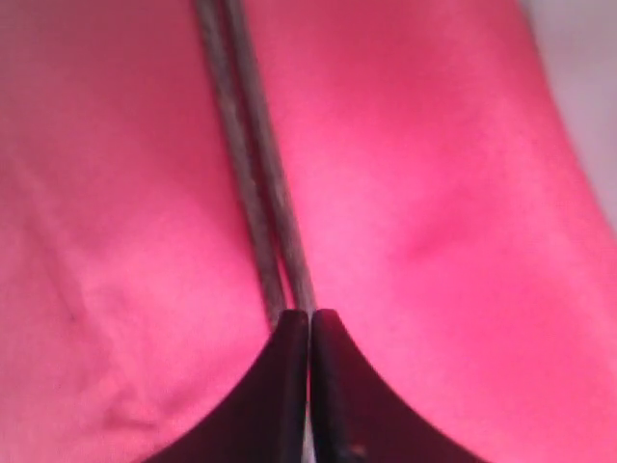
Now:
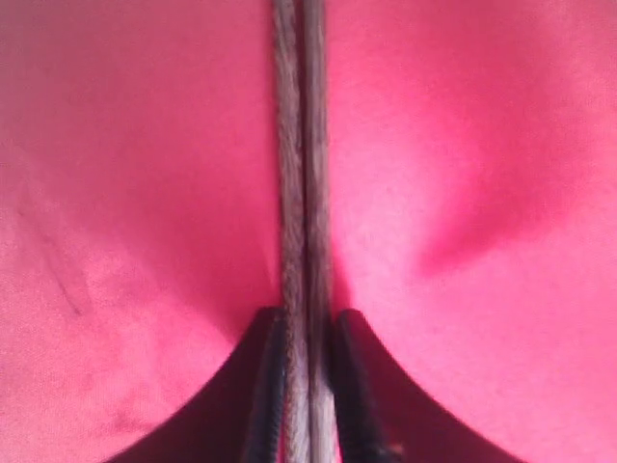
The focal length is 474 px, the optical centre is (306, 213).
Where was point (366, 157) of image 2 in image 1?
[327, 179]
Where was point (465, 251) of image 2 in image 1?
[412, 257]
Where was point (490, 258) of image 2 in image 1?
[434, 264]
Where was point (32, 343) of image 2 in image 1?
[32, 347]
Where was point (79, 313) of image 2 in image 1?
[75, 319]
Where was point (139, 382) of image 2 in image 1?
[128, 381]
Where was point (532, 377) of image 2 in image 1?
[475, 368]
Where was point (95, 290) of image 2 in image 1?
[91, 298]
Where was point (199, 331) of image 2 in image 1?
[183, 333]
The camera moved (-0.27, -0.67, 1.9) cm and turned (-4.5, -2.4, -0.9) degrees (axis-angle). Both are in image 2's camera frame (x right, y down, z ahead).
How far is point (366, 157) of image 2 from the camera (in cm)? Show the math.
Match in image 1: (327, 179)
Lens distortion: small
Without the rotation = (327, 179) rotated by (4.5, 2.4, 0.9) degrees = (348, 142)
Shift in x = 348 - 366 = -18 px
Pixels from centre = 348 - 306 = 42 px
Depth = (focal length * move right - pixels from centre * move ahead) / shift = (474 * (-0.27) - 42 * 1.9) / (-18) = (-127.98 - 79.8) / (-18) = -207.78 / (-18) = 11.5 cm
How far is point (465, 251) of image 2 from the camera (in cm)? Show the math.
Match in image 1: (412, 257)
Lens distortion: small
Without the rotation = (412, 257) rotated by (4.5, 2.4, 0.9) degrees = (432, 222)
Shift in x = 432 - 465 = -33 px
Pixels from centre = 432 - 306 = 126 px
Depth = (focal length * move right - pixels from centre * move ahead) / shift = (474 * (-0.27) - 126 * 1.9) / (-33) = (-127.98 - 239.4) / (-33) = -367.38 / (-33) = 11.1 cm
